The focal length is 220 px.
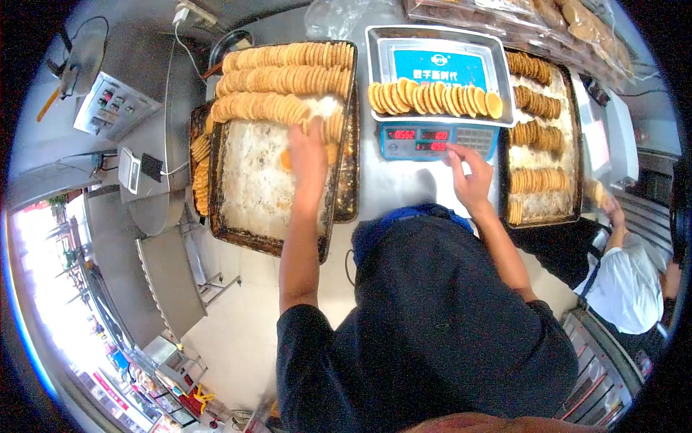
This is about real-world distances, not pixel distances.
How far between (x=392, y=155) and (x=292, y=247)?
35.5 cm

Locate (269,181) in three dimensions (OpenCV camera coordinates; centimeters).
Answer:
(-22.3, -8.9, 60.3)

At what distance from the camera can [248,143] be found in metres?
0.588

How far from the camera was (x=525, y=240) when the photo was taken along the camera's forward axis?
2.147 ft

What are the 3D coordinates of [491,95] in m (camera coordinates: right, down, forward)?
(0.363, -0.296, 0.419)

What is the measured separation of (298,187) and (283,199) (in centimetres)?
17.2

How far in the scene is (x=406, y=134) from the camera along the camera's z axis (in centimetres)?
53.6

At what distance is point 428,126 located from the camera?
1.672 feet

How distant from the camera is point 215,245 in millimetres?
1794

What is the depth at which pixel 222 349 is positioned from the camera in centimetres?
210.4

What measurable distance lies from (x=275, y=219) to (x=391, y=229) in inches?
13.44

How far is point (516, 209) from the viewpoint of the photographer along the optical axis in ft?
1.770

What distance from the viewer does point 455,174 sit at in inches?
14.57

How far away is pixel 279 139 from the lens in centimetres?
57.2

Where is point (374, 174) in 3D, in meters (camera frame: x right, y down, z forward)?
(0.079, -0.113, 0.656)

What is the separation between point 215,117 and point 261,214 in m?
0.328

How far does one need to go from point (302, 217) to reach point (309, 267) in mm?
106
